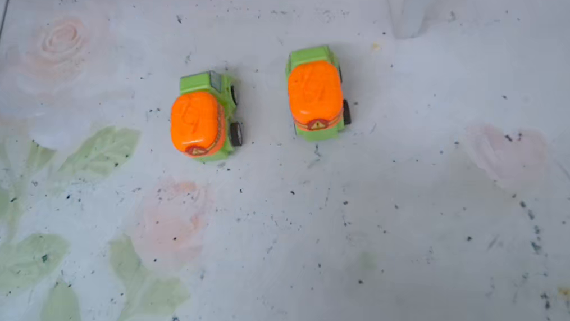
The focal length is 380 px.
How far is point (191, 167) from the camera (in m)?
0.22
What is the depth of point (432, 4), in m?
0.22
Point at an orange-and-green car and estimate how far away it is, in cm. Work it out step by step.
Position in the image: (320, 113)
Endpoints: (289, 99), (341, 88)
Span in the image = √((341 − 289)² + (99 − 88)²) = 53 px
Real span ≈ 2.5 cm
Distance = focal length × real span ÷ span in the image = 380 × 2.5 ÷ 53 = 17.9 cm
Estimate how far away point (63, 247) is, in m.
0.21
